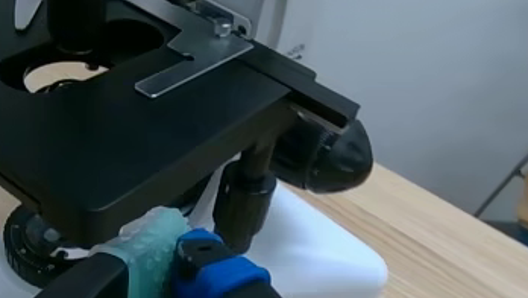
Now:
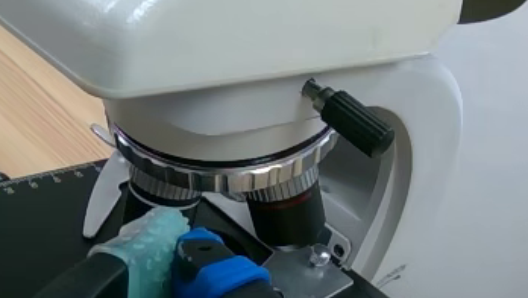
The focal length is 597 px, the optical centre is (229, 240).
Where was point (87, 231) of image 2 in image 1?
[19, 25]
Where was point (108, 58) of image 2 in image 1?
out of view
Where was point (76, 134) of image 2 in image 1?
out of view
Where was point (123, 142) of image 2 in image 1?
out of view
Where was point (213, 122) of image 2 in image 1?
out of view
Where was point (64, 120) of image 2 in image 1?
out of view
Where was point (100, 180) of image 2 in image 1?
out of view
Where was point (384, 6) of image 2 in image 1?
out of view
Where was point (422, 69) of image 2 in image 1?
out of view
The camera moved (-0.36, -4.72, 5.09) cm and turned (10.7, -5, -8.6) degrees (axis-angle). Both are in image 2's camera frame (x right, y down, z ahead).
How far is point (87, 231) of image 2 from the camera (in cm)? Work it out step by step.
Same point in image 1: (19, 25)
Lens distortion: small
With the camera's turn undone = (19, 25) rotated by (-10.7, 5, 8.6) degrees = (108, 125)
Shift in y = 125 - 231 = -106 px
Pixels from centre = 125 - 240 = -115 px
Depth = (focal length × move down - pixels from centre × move ahead) / shift = (597 × (-4.72) - (-115) × 5.09) / (-106) = (-2817.84 - (-585.35)) / (-106) = -2232.49 / (-106) = 21.1 cm
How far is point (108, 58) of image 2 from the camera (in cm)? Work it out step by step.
Same point in image 1: out of view, so can't triangulate
Depth by eye ≈ 9.4 cm
